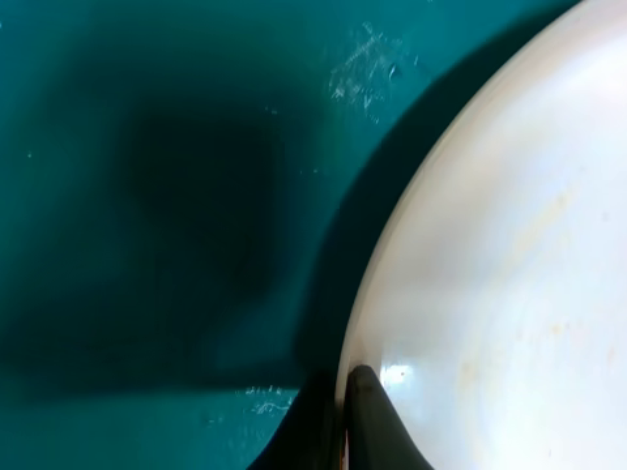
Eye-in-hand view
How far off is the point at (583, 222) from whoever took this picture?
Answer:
About 9.4 cm
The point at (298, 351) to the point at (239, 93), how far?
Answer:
About 5.6 cm
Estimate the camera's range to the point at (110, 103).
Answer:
About 8.1 cm
